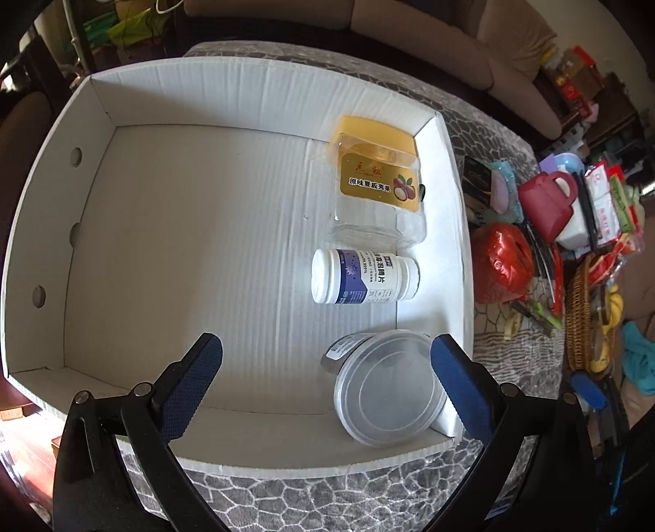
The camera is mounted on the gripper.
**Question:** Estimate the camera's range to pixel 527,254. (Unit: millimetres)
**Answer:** Around 245 millimeters.

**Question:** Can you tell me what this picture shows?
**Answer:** A robot gripper reaches toward an open white box holding a clear jar with a yellow lid, a white bottle and a clear round container, on a patterned tablecloth with a cluttered pile of household items beside it.

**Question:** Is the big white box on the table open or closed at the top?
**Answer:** Open at the top

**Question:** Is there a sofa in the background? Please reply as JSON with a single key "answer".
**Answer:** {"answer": "yes"}

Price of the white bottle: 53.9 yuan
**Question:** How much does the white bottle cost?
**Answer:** The white bottle costs 53.9 yuan.

